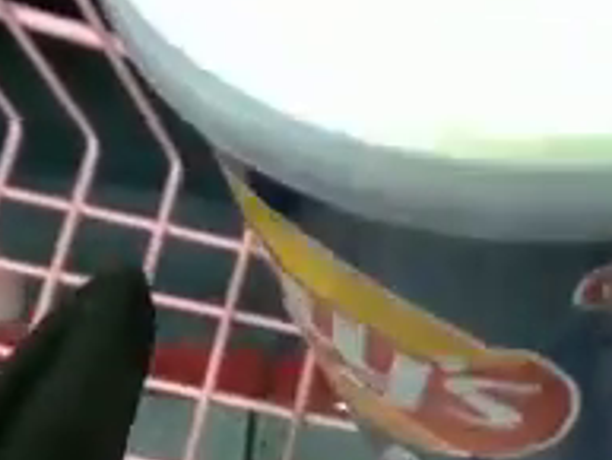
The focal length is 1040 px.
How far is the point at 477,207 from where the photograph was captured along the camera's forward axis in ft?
0.218

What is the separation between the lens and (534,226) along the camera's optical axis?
0.067 meters

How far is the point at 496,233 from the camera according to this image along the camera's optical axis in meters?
0.068

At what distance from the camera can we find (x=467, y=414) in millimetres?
98

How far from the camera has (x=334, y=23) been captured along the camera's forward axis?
0.070m

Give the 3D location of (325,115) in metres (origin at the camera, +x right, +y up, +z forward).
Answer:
(0.002, 0.007, 0.067)

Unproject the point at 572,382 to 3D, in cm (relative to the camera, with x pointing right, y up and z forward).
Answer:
(2.4, -1.4, 8.9)

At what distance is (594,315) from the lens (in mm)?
78

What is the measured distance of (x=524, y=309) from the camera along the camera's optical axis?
77mm

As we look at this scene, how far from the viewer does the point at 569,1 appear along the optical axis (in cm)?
6.7

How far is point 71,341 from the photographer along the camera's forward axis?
0.118 metres

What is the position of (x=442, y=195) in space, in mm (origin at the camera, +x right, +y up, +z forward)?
(9, 2, 67)

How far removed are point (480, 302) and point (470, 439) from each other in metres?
0.030
